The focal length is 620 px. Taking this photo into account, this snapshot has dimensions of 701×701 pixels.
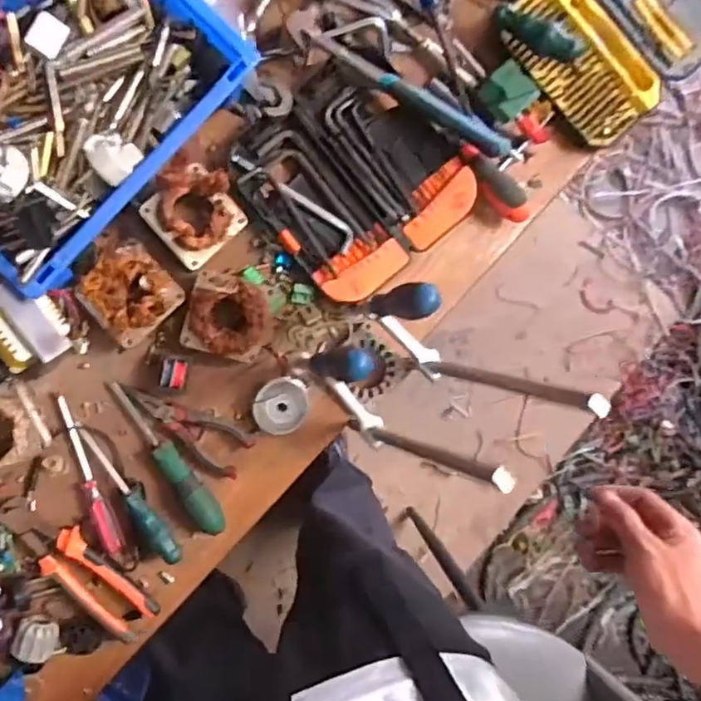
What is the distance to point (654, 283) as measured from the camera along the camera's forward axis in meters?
1.58

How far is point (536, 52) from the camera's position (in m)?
0.69

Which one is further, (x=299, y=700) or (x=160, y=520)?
(x=160, y=520)

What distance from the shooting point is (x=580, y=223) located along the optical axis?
5.115 feet

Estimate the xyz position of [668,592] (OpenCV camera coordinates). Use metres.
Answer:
(0.222, 0.174, 0.490)

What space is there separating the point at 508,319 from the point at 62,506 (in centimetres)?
111.5

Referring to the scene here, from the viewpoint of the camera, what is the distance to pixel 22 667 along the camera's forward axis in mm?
600

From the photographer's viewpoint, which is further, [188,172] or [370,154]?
[370,154]

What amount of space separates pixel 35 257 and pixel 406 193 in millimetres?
380

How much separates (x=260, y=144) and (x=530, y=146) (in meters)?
0.30

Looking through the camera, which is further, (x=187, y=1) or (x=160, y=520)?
(x=160, y=520)

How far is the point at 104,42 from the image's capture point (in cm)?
53.8

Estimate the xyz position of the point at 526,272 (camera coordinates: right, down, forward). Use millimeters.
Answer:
(382, -177, 1494)

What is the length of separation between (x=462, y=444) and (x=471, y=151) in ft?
2.83

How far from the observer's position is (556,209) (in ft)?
4.93

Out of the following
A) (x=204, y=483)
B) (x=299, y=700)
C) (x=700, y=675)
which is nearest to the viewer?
(x=700, y=675)

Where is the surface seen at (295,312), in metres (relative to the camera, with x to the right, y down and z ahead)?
(-0.064, -0.041, 0.675)

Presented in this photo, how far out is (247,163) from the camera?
63.8cm

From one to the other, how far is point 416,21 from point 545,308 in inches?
36.00

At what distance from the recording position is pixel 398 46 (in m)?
0.70

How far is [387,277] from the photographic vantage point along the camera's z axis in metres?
0.68

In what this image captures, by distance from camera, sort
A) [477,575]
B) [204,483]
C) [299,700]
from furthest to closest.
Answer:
[477,575], [204,483], [299,700]

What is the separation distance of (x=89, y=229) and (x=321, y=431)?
0.33 meters
